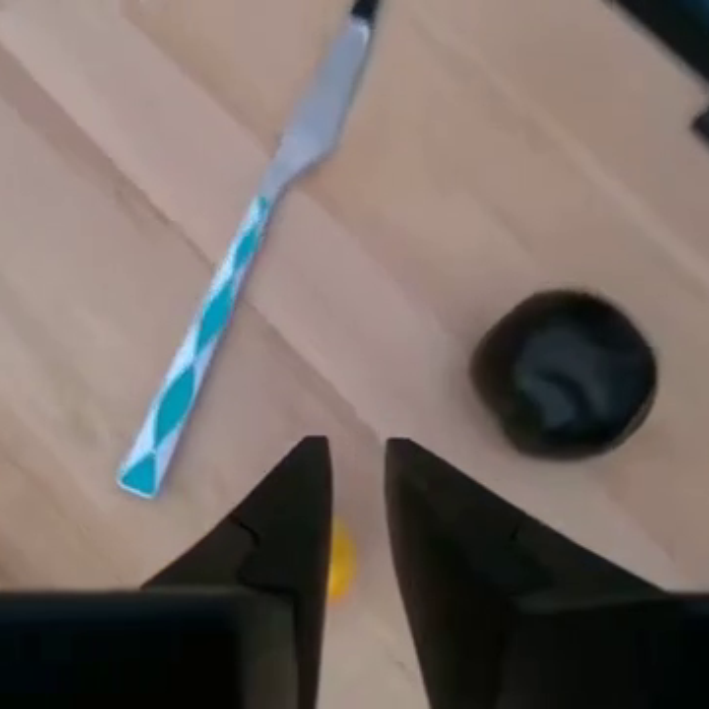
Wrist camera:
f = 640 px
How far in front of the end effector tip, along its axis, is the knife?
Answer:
17.0 centimetres along the approach axis.
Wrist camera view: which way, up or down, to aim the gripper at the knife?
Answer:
Up from the camera's view.
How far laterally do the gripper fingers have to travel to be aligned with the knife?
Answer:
Just about 0.7 centimetres left.
